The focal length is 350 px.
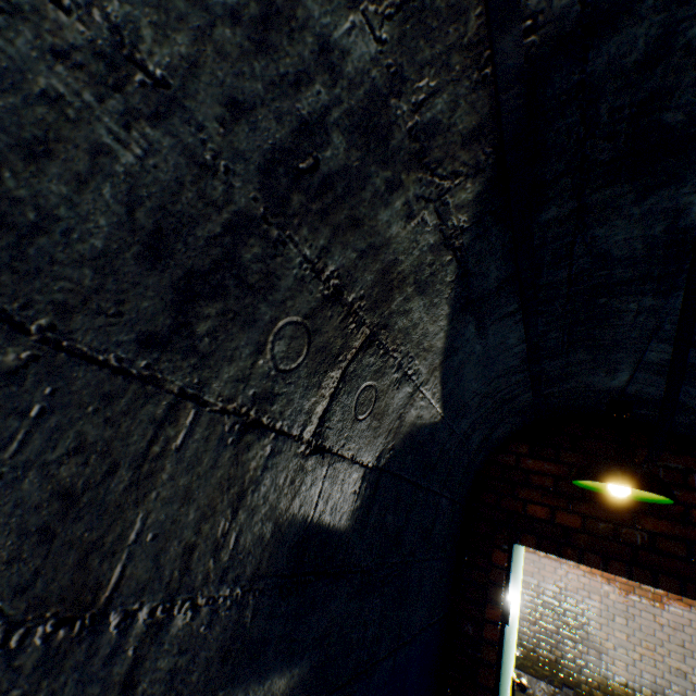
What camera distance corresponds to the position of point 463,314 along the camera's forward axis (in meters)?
1.19

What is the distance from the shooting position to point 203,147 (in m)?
0.49

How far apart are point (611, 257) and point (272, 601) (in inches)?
53.8

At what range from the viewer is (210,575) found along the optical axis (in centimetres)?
66

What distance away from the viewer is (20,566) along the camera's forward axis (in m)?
0.42

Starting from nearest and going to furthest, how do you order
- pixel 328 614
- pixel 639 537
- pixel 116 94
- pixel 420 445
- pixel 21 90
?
1. pixel 21 90
2. pixel 116 94
3. pixel 328 614
4. pixel 420 445
5. pixel 639 537

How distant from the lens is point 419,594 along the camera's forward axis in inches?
69.1

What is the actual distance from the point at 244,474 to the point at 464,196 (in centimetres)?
80

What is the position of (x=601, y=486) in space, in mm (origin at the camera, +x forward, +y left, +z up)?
(2102, -1533, -837)

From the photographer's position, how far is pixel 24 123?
1.20 ft

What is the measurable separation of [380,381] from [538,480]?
1.95 metres

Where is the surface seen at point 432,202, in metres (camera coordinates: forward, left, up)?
(0.81, -0.20, 0.34)

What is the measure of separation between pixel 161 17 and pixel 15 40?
0.15 metres

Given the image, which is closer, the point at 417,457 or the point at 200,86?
the point at 200,86

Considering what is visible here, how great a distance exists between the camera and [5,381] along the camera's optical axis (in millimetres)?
394

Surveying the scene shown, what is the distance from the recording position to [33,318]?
41cm

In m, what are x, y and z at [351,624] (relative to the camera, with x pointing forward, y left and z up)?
(1.16, -0.01, -0.92)

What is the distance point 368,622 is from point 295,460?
2.84ft

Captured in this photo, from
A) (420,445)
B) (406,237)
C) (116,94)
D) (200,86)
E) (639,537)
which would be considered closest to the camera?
(116,94)

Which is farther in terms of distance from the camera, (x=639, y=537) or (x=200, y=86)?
(x=639, y=537)

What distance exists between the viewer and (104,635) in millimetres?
509

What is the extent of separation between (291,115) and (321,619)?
1232mm

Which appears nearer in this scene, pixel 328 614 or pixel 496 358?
pixel 328 614
